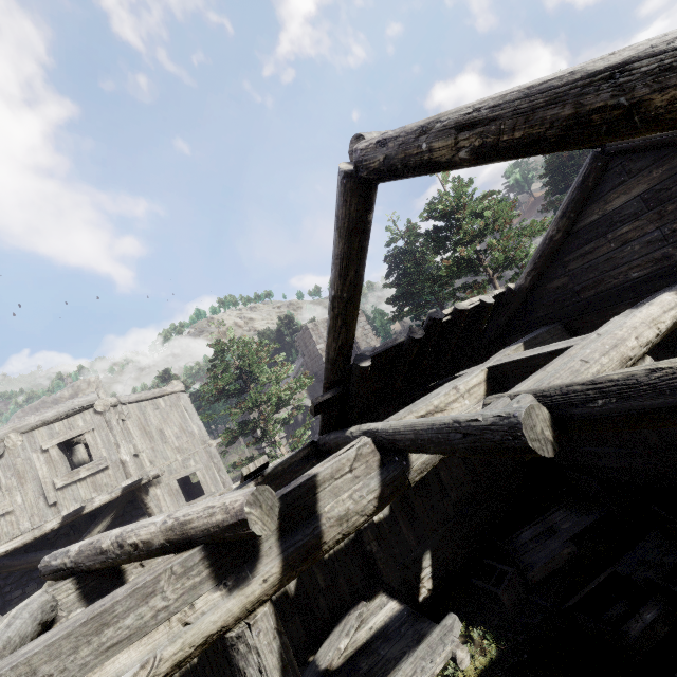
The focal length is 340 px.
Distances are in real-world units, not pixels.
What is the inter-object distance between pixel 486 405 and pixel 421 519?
4.87 metres

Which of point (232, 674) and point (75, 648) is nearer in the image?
point (75, 648)

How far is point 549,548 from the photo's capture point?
646 centimetres

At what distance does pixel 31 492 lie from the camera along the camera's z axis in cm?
954

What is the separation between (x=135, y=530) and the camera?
159 inches

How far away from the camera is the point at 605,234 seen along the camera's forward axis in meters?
5.87

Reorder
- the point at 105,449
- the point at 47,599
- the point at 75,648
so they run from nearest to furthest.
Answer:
the point at 75,648, the point at 47,599, the point at 105,449

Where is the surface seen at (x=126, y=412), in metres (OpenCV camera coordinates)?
(-8.11, 2.81, 12.94)

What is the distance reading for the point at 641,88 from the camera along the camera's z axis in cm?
160

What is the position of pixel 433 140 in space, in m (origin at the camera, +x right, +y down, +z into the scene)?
(0.73, -1.54, 2.63)

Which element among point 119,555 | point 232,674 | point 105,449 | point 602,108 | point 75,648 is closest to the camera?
point 602,108

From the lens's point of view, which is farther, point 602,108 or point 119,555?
point 119,555

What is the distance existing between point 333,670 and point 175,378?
5335 cm

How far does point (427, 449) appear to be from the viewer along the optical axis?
3775mm

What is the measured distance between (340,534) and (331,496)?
0.42 metres

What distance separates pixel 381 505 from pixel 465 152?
389 cm

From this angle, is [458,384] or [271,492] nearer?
[271,492]

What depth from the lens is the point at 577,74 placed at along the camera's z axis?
1826 millimetres

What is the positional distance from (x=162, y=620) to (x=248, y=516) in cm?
127

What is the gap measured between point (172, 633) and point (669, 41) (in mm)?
5276

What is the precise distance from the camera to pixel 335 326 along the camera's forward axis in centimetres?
489

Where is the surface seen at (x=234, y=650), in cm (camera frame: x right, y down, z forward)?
(-102, 306, 333)

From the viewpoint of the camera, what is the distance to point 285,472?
6.29 metres
